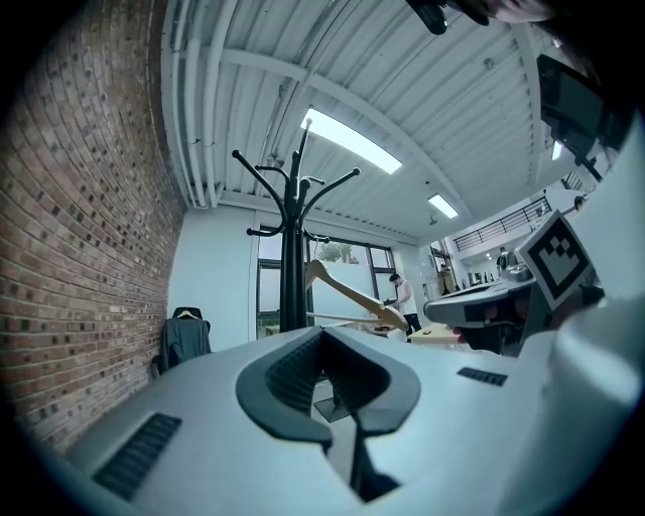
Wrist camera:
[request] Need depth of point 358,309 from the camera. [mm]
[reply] about 3010 millimeters
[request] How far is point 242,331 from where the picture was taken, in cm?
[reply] about 171.3 centimeters
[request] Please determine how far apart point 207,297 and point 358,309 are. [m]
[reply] about 2.669 meters
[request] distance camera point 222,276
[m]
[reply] about 1.781 meters
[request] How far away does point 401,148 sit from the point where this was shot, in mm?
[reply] about 1577 millimeters
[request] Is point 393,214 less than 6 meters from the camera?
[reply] yes
